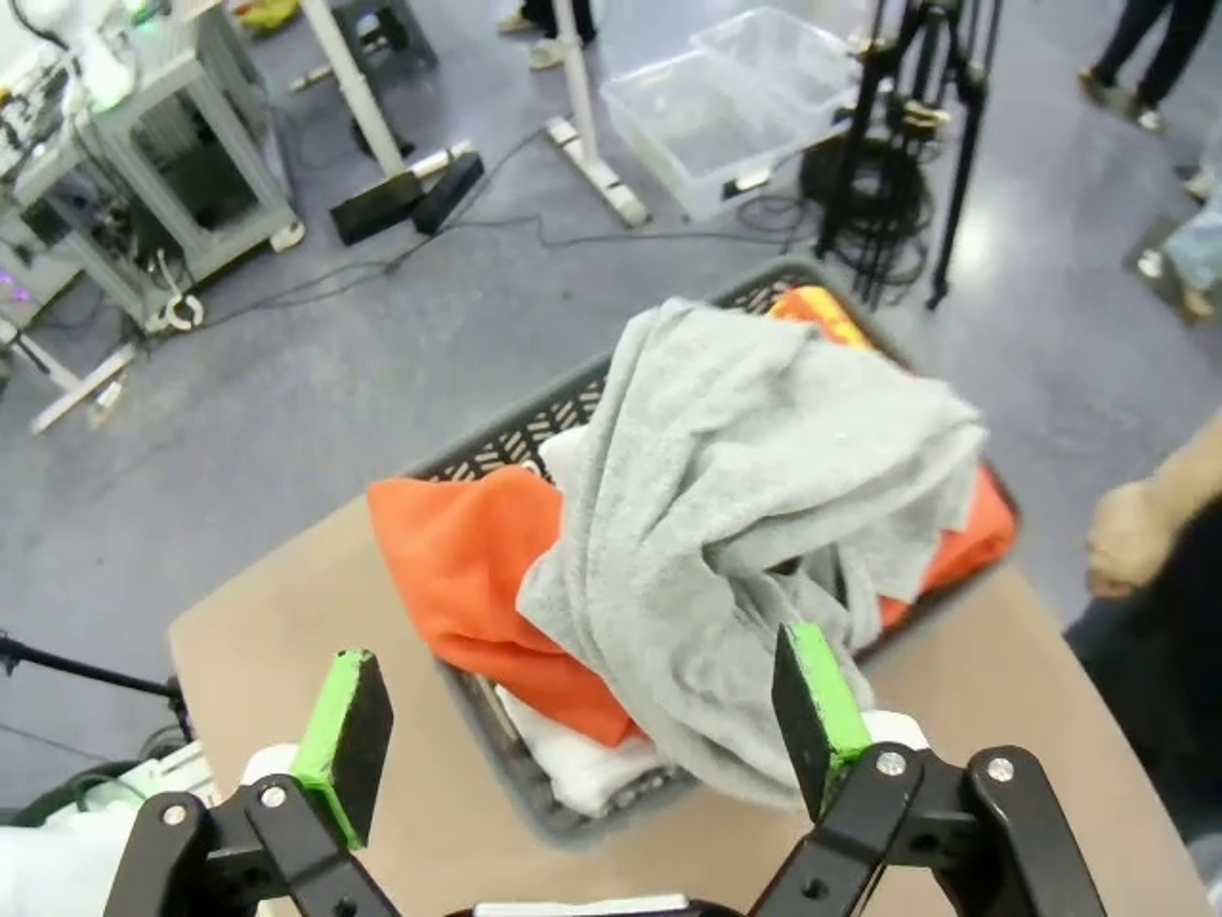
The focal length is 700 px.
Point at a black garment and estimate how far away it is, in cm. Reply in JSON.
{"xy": [1121, 46], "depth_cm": 156.3}
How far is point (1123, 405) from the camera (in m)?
1.361
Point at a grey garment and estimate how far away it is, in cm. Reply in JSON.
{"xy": [770, 472], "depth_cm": 21.5}
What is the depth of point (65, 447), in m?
1.736
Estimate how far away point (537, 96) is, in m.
2.021
